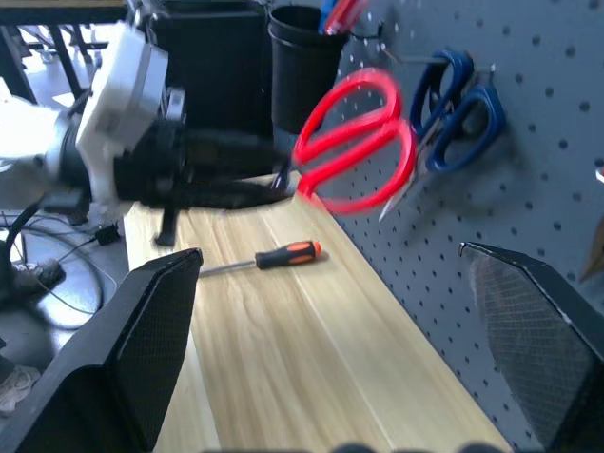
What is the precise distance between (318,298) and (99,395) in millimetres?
384

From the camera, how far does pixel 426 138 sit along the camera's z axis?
0.953 ft

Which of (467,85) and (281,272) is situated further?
(281,272)

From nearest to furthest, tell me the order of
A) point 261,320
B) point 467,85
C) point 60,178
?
point 60,178 < point 467,85 < point 261,320

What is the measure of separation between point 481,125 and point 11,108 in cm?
30.3

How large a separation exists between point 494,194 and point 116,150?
10.15 inches

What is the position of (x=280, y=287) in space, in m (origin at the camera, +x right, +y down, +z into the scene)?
(-0.026, 0.073, 0.446)

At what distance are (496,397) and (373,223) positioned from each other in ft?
0.711

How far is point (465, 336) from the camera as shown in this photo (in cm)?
34.8

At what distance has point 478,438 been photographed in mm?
329

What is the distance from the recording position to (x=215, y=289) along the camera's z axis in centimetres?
43.6

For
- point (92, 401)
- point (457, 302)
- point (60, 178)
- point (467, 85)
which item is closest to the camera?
point (92, 401)

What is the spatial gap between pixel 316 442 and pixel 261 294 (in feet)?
0.553

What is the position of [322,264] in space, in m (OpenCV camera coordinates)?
(0.027, 0.048, 0.480)

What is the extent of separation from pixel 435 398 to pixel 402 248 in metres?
0.150

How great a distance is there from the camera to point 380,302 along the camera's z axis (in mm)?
438

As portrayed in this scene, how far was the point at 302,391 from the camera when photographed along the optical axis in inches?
13.86

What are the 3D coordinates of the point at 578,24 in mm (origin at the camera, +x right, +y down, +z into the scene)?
(153, -112, 207)

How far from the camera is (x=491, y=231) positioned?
0.291 m

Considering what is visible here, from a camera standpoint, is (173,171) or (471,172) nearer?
(173,171)

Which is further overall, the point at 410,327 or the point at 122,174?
the point at 410,327

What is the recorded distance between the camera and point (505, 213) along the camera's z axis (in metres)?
0.276

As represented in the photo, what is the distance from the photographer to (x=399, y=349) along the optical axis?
1.286 ft
